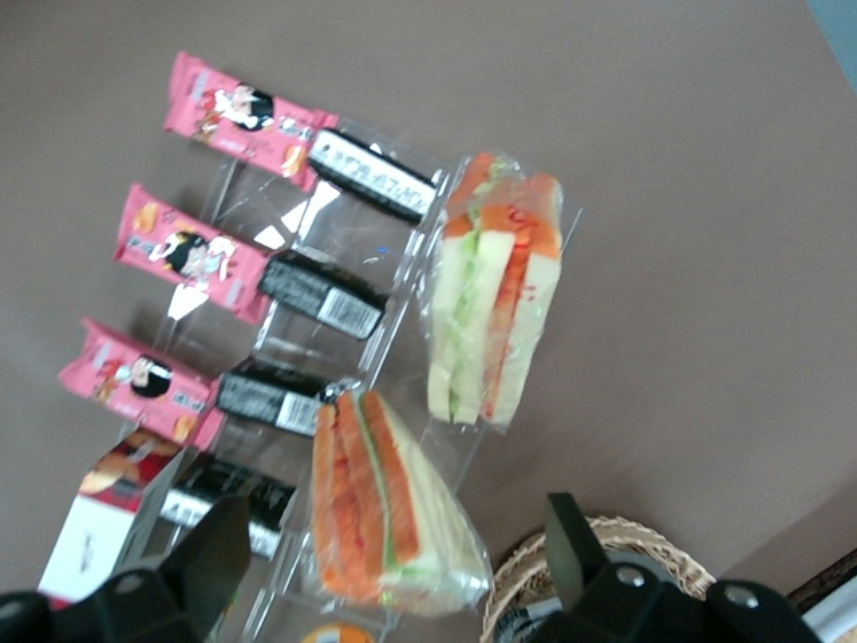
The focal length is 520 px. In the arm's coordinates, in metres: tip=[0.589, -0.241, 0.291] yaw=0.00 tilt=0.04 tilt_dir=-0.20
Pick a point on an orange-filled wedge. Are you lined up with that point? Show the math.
Orange-filled wedge: pixel (380, 507)
Where the gripper would land: (411, 337)
Offset right in the picture ≈ -0.012 m
Offset up in the picture ≈ -0.036 m
Picture right, in the arm's axes = (cos(yaw), sin(yaw)) = (cos(0.00), sin(0.00)) = (1.000, 0.000)
Picture up, in the arm's axes = (-sin(yaw), cos(yaw)) = (0.000, 1.000)
Move = offset right × picture right + offset up × picture up = -0.012 × (1.000, 0.000) + (-0.036) × (0.000, 1.000) = (-0.012, -0.036) m
Goal = tip + move = (0.589, -0.241) + (-0.012, -0.036) = (0.577, -0.277) m
Distance to move = √((-0.012)² + (-0.036)²) = 0.038 m
Lined up (within 0.02 m)? 0.038 ≥ 0.02, so no
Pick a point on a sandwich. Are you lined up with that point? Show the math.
Sandwich: pixel (484, 311)
Where the gripper would land: (411, 337)
Offset right in the picture ≈ 0.033 m
Offset up in the picture ≈ 0.049 m
Picture right, in the arm's axes = (cos(yaw), sin(yaw)) = (cos(0.00), sin(0.00)) = (1.000, 0.000)
Picture up, in the arm's axes = (-sin(yaw), cos(yaw)) = (0.000, 1.000)
Move = offset right × picture right + offset up × picture up = 0.033 × (1.000, 0.000) + 0.049 × (0.000, 1.000) = (0.033, 0.049) m
Goal = tip + move = (0.589, -0.241) + (0.033, 0.049) = (0.622, -0.192) m
Distance to move = √(0.033² + 0.049²) = 0.059 m
Lined up (within 0.02 m)? 0.059 ≥ 0.02, so no
